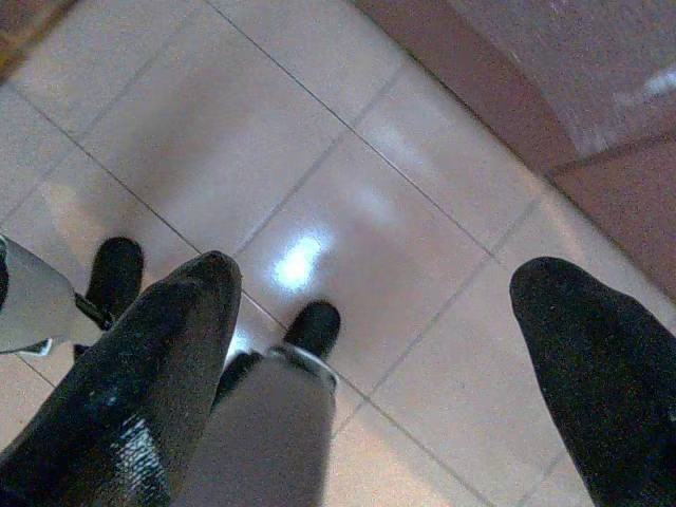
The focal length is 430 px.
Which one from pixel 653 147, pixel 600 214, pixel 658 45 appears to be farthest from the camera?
pixel 600 214

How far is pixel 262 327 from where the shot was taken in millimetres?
657

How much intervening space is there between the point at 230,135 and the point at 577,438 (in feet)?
2.094

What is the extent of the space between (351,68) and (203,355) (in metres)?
0.648

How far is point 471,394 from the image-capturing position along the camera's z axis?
0.661 m

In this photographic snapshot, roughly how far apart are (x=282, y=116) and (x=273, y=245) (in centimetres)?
19.8

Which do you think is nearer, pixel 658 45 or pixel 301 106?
pixel 658 45

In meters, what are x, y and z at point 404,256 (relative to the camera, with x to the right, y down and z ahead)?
(0.098, 0.016, 0.654)

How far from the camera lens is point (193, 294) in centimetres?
7.5

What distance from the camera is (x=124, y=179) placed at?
25.36 inches

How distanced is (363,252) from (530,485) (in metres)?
0.453

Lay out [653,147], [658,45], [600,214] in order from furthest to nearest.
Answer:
[600,214]
[653,147]
[658,45]

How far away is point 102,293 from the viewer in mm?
611

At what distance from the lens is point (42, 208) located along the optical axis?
0.640m

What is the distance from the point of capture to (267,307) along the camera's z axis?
652mm

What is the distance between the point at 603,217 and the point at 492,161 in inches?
7.04

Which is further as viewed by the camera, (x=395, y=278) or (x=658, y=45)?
(x=395, y=278)

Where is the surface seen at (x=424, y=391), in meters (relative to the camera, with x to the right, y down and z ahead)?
(0.131, 0.228, 0.659)

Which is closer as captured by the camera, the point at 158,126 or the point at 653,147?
the point at 653,147

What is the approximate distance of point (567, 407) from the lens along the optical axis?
0.256ft

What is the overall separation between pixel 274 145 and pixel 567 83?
15.75 inches

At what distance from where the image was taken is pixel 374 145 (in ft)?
2.146

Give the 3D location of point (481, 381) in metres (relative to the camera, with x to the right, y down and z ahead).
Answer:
(0.221, 0.214, 0.661)
